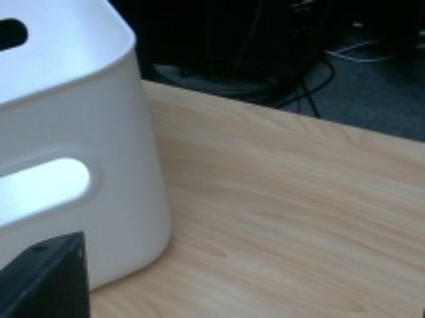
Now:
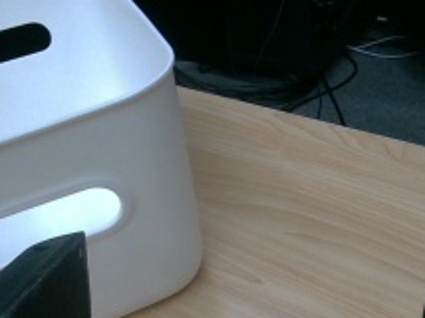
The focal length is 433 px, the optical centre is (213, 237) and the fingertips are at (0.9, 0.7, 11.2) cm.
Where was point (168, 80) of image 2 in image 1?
[131, 58]
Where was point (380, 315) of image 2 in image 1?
[334, 281]
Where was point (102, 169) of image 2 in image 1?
[71, 141]
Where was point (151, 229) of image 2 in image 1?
[119, 200]
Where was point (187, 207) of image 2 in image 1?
[153, 181]
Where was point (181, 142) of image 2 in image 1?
[146, 117]
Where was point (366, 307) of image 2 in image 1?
[322, 274]
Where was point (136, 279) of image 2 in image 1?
[106, 250]
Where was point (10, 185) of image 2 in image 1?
out of view
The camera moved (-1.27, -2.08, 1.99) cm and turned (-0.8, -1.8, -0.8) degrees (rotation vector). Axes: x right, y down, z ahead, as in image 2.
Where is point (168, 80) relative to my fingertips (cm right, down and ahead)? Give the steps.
Same point in image 1: (131, 58)
Lens distortion: small
With the camera's turn undone = (131, 58) rotated by (0.8, 1.8, 0.8) degrees = (147, 51)
Shift in y = 51 - 80 = -29 px
Pixels from centre = 51 - 237 = -186 px
Depth = (focal length * move down - pixels from centre * move ahead) / shift = (433 * (-2.08) - (-186) * 1.99) / (-29) = (-900.64 - (-370.14)) / (-29) = -530.5 / (-29) = 18.3 cm
Right of the camera = (x - centre x) * depth / focal length = (168 - 213) * 18.3 / 433 = -1.9 cm
Down from the camera = (y - centre y) * depth / focal length = (80 - 237) * 18.3 / 433 = -6.6 cm
From the fingertips = (right, down, depth) - fingertips = (-1.9, -6.6, 18.3) - (0.9, 0.7, 11.2) = (-2.8, -7.3, 7.1) cm
Is that point where the fingertips would close? no
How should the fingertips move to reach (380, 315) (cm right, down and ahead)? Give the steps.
Same point in image 1: (334, 281)
Lens distortion: small
With the camera's turn undone = (334, 281) rotated by (0.8, 1.8, 0.8) degrees = (348, 277)
Shift in y = 277 - 315 = -38 px
Pixels from centre = 277 - 237 = 40 px
Depth = (focal length * move down - pixels from centre * move ahead) / shift = (433 * (-2.08) - 40 * 1.99) / (-38) = (-900.64 - 79.6) / (-38) = -980.24 / (-38) = 25.8 cm
Right of the camera = (x - centre x) * depth / focal length = (380 - 213) * 25.8 / 433 = 10.0 cm
Down from the camera = (y - centre y) * depth / focal length = (315 - 237) * 25.8 / 433 = 4.6 cm
From the fingertips = (right, down, depth) - fingertips = (10.0, 4.6, 25.8) - (0.9, 0.7, 11.2) = (9.1, 3.9, 14.6) cm
Is that point where the fingertips would close? no
